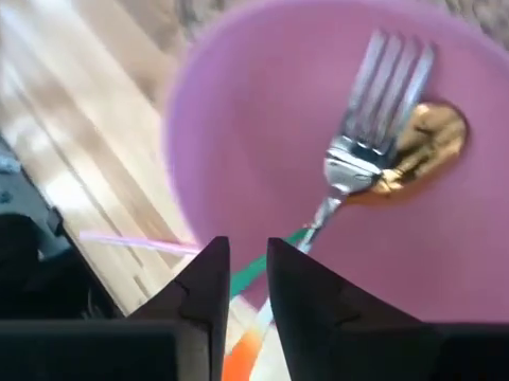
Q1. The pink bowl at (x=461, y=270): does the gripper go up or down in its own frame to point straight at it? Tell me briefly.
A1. Go down.

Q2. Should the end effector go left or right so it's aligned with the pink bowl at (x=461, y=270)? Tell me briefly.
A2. Looks like right.

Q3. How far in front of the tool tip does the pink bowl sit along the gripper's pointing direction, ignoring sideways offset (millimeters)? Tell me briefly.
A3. 44 millimeters ahead.

